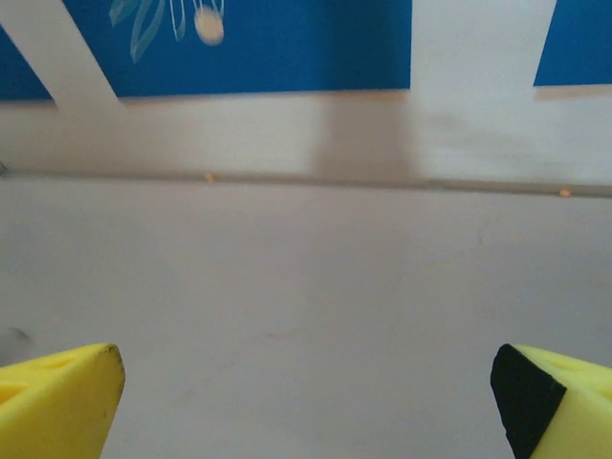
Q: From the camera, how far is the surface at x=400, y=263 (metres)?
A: Depth: 0.42 metres.
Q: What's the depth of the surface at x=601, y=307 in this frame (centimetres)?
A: The depth is 35 centimetres.
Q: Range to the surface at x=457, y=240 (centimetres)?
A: Its depth is about 43 centimetres.
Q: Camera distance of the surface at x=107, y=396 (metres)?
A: Somewhere near 0.09 metres.
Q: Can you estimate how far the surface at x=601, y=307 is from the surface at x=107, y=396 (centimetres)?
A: Straight line: 42 centimetres.
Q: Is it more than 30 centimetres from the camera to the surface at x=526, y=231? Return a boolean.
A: true
